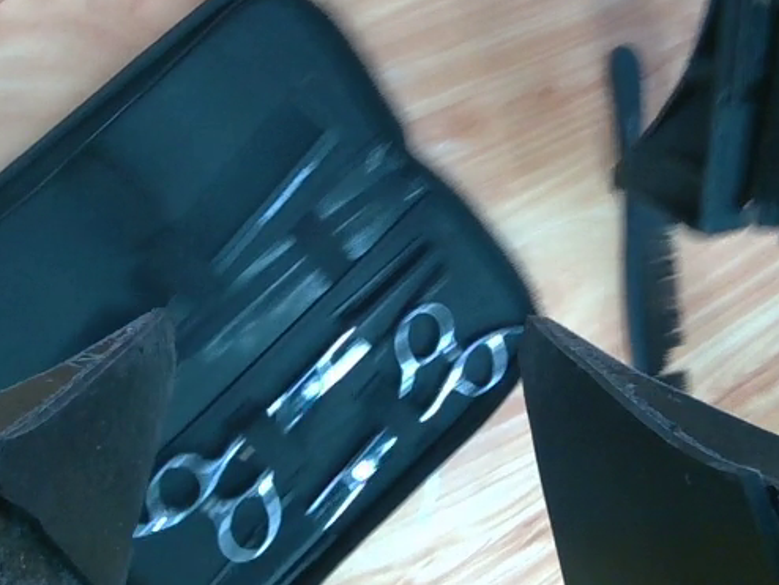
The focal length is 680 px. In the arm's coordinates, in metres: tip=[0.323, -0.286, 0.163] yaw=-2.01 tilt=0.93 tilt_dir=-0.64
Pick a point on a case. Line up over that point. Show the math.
Case: pixel (226, 197)
Where the gripper would land: (255, 296)
Error right in the picture: about -0.014 m
Error up in the picture: about 0.040 m
Picture right, in the arm's axes = (cos(yaw), sin(yaw)) = (cos(-2.01), sin(-2.01)) = (-0.425, -0.905)
Picture up, in the arm's axes = (-sin(yaw), cos(yaw)) = (0.905, -0.425)
Move = error right * picture right + error up * picture up = -0.014 * (-0.425, -0.905) + 0.040 * (0.905, -0.425) = (0.042, -0.004) m
Goal = tip + move = (0.323, -0.286) + (0.042, -0.004) = (0.365, -0.290) m
Distance to move = sqrt(0.042^2 + (-0.004)^2) = 0.042 m
Lined up before moving (within 0.02 m)? 0.042 >= 0.02, so no
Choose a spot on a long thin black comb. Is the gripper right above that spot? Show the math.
Long thin black comb: pixel (639, 260)
Where the gripper would land: (255, 296)
Error right in the picture: about 0.199 m
Error up in the picture: about 0.018 m
Picture right, in the arm's axes = (cos(yaw), sin(yaw)) = (cos(-2.01), sin(-2.01)) = (-0.425, -0.905)
Picture up, in the arm's axes = (-sin(yaw), cos(yaw)) = (0.905, -0.425)
Move = error right * picture right + error up * picture up = 0.199 * (-0.425, -0.905) + 0.018 * (0.905, -0.425) = (-0.068, -0.188) m
Goal = tip + move = (0.323, -0.286) + (-0.068, -0.188) = (0.255, -0.474) m
Distance to move = sqrt((-0.068)^2 + (-0.188)^2) = 0.200 m
Lined up (within 0.02 m)? 0.200 >= 0.02, so no
